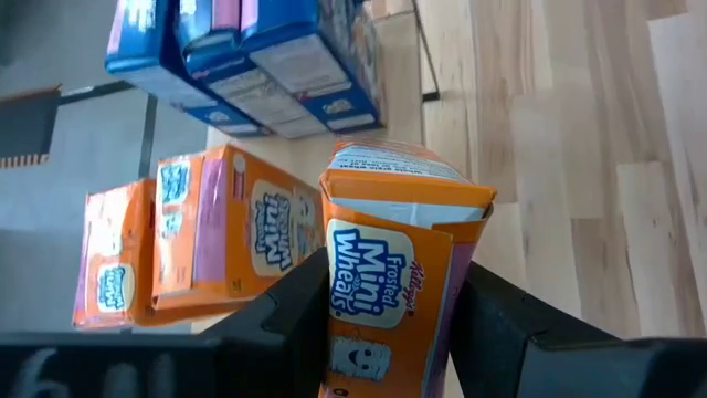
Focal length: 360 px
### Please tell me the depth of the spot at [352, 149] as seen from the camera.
~9.4 centimetres

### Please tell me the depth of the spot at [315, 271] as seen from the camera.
~8.6 centimetres

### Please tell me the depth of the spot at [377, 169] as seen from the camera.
~7.7 centimetres

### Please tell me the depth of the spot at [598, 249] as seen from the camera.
~33.2 centimetres

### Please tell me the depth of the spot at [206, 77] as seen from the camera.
~19.6 centimetres

